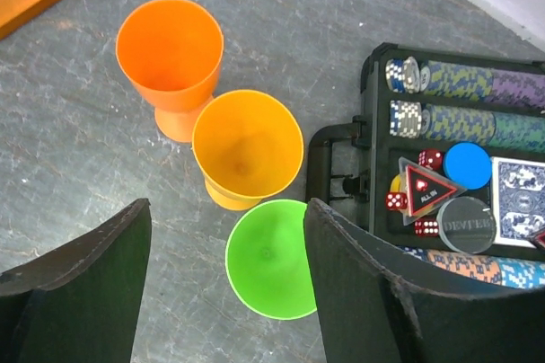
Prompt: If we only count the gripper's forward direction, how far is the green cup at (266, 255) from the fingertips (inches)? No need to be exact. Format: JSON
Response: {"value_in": 3}

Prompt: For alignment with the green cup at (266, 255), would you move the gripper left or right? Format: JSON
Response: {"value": "right"}

